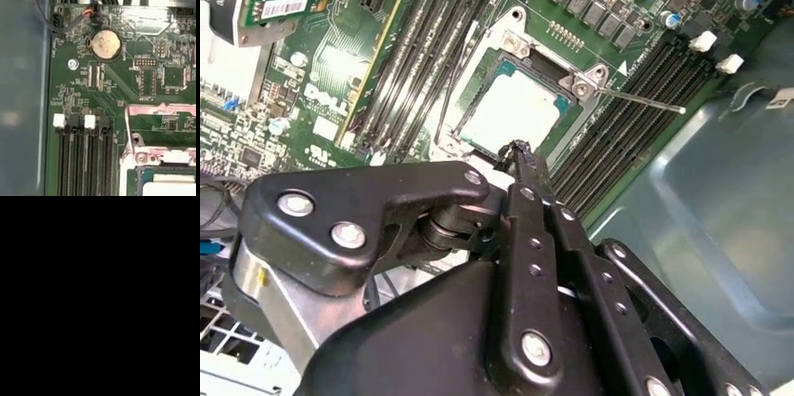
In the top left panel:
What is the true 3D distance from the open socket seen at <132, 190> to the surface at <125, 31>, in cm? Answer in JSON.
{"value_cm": 11.3}

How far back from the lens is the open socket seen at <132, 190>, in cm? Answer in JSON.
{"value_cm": 23.0}

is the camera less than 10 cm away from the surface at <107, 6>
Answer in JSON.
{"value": false}

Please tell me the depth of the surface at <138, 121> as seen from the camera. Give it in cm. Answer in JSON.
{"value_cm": 23.4}

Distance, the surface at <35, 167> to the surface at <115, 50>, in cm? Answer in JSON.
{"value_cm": 9.7}

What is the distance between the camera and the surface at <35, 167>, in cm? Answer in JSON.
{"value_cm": 23.4}

